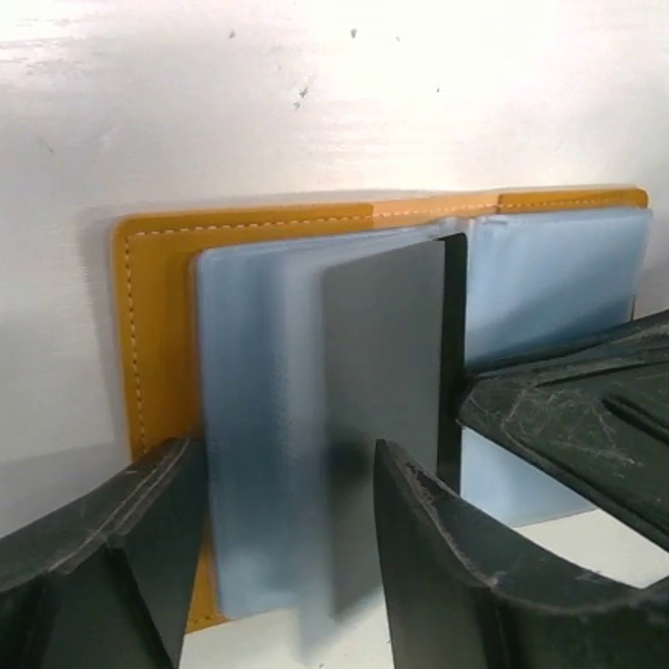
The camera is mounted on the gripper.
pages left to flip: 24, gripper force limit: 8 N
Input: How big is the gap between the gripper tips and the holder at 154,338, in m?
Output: 0.038
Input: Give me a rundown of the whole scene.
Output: An open tan wallet-like holder with pale stitching and clear plastic sleeves lies on a whitish surface with a few dark specks. Dark, scuffed gripper fingers reach in from the bottom and the right. One of the sleeves is blurred, as if it's moving.
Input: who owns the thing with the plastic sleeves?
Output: Can't tell who owns it from the photo.
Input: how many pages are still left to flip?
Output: 24 pages
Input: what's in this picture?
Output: Black gripper fingers around an open, stitched yellow-brown holder with plastic sleeves on a pale surface.
